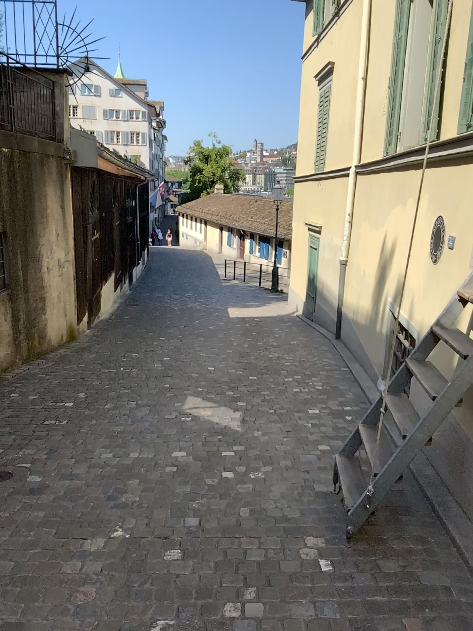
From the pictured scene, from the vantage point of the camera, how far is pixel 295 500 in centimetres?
308

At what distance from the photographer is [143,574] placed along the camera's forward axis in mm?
2361

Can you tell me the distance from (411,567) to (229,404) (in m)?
2.69

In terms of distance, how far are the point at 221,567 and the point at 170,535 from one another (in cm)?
38

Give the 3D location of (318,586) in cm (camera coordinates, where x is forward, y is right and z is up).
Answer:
(228, 35, -118)

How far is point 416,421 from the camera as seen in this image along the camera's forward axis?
2480 millimetres

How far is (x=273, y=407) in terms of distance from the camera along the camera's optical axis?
4867 millimetres

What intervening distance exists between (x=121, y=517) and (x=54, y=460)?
1017mm

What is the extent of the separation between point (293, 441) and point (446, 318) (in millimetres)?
1696

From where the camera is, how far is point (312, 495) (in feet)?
10.3

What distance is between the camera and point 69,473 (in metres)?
3.43

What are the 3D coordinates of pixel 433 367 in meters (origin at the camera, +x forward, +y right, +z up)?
(3.26, 1.22, -0.33)

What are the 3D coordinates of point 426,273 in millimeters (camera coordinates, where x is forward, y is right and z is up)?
(3889, 1396, 296)

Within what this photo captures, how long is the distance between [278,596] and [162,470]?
1439 millimetres

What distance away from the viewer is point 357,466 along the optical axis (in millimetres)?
3104

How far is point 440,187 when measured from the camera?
3859 mm

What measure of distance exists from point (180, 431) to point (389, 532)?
1.98 meters

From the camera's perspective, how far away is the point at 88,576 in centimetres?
234
